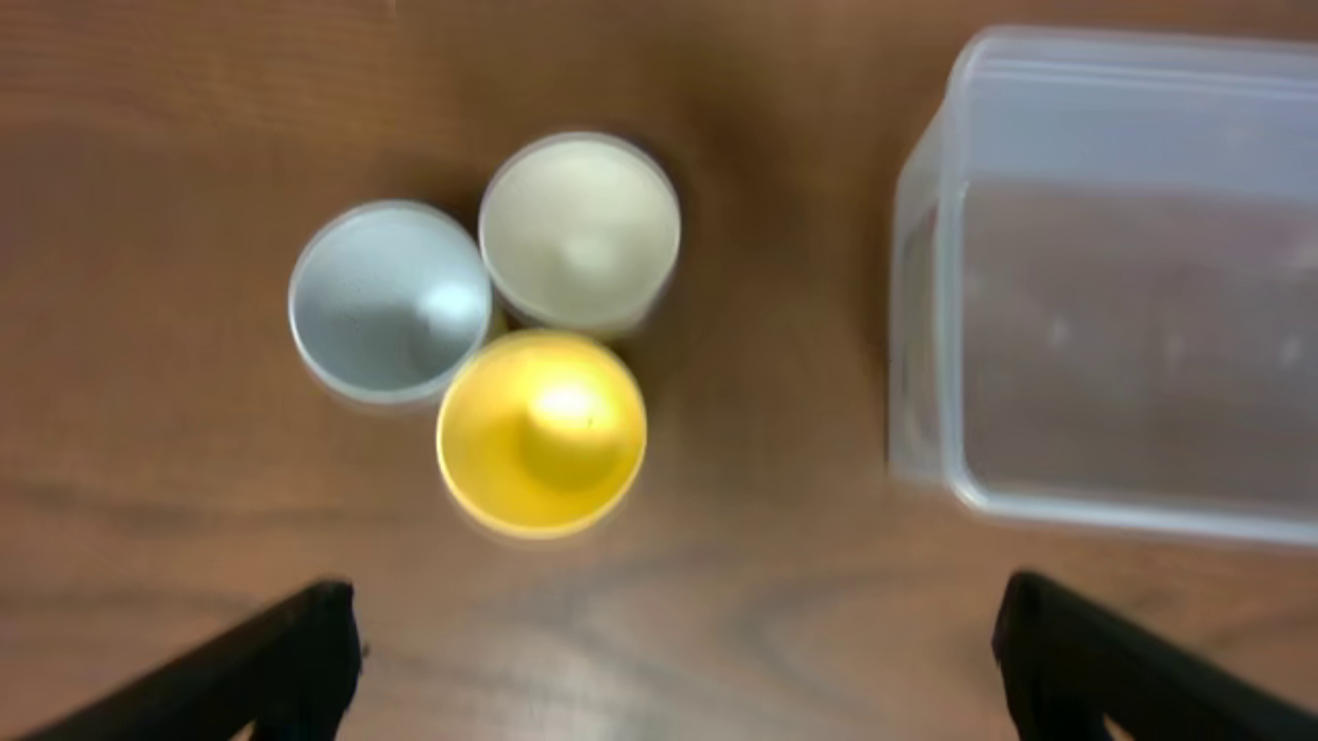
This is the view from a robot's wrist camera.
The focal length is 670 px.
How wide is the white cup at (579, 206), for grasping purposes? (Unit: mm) Roughly 76 millimeters
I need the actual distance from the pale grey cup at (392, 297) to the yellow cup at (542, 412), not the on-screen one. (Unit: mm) Roughly 88 millimeters
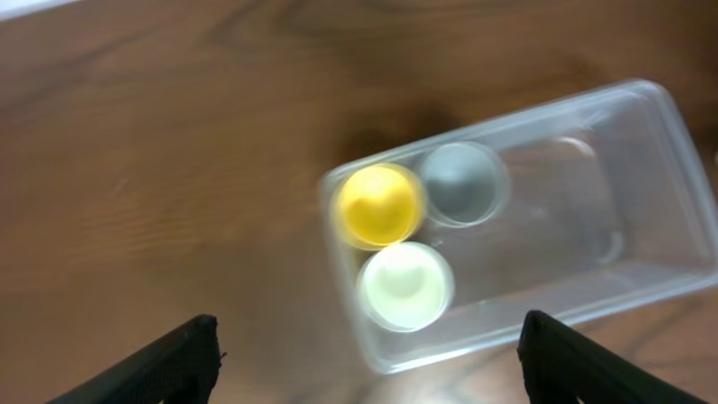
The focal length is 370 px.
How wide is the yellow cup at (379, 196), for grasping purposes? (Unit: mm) Roughly 83 millimeters
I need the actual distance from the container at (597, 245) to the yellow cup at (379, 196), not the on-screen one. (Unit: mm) Roughly 261 millimeters
